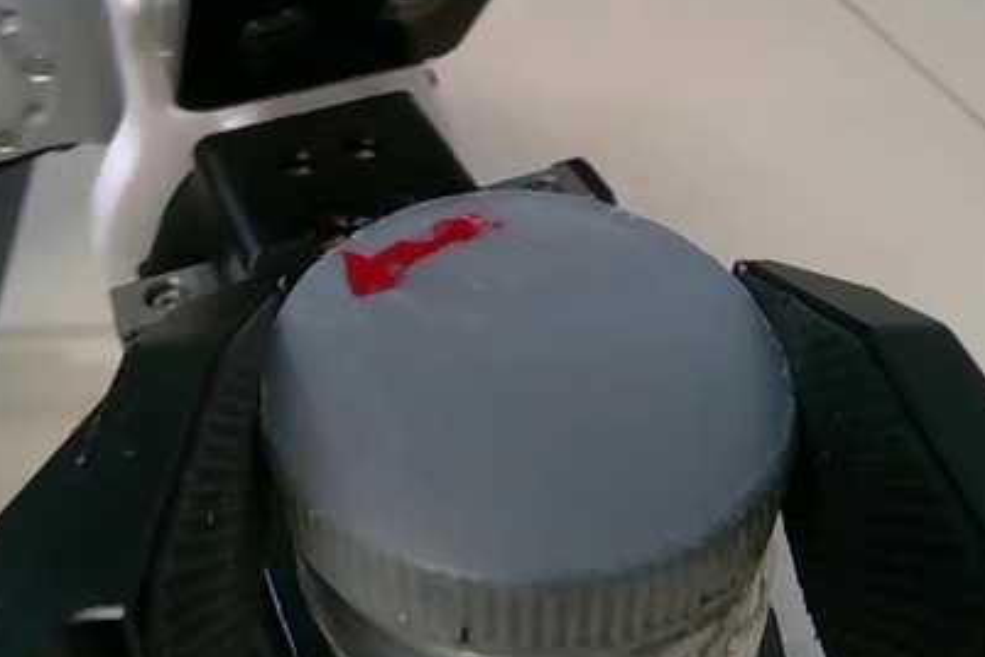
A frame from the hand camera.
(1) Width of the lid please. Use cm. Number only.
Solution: 4.6
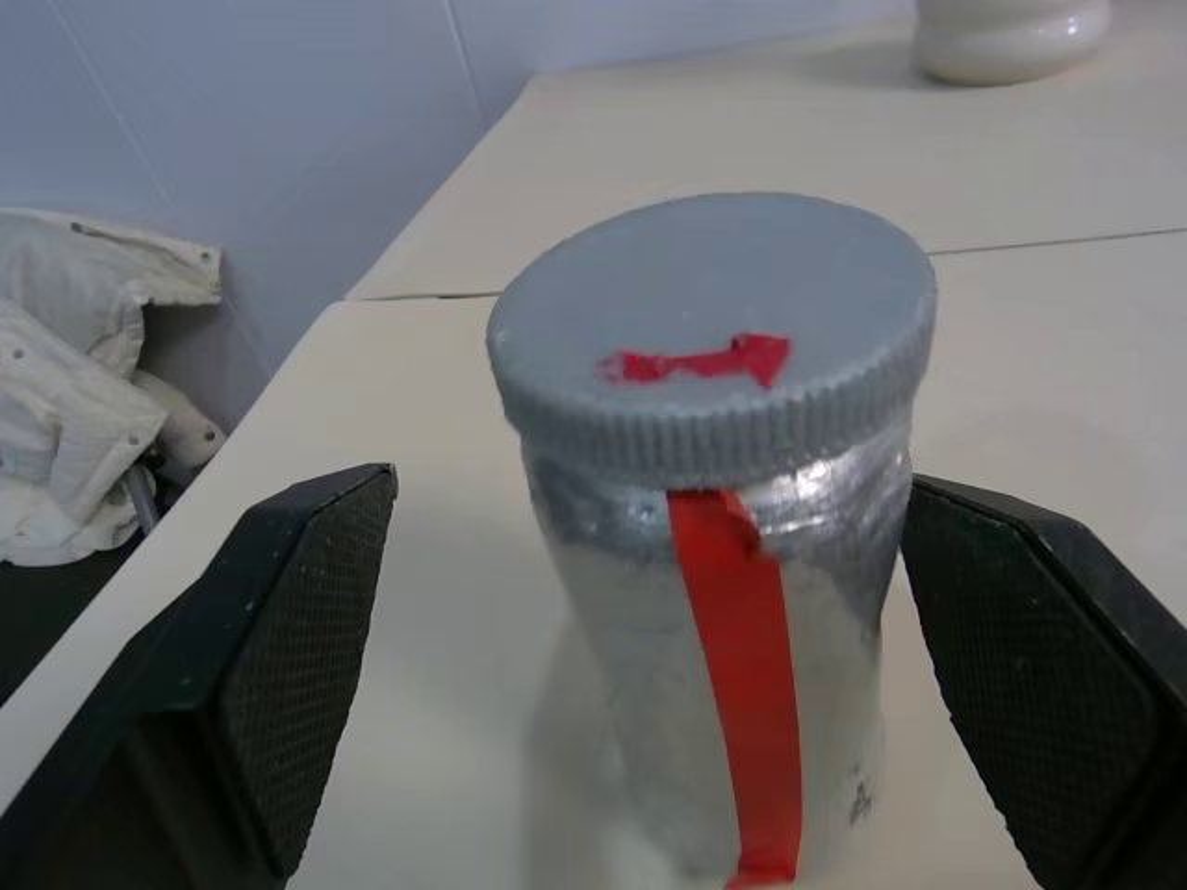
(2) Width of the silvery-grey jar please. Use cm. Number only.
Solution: 4.1
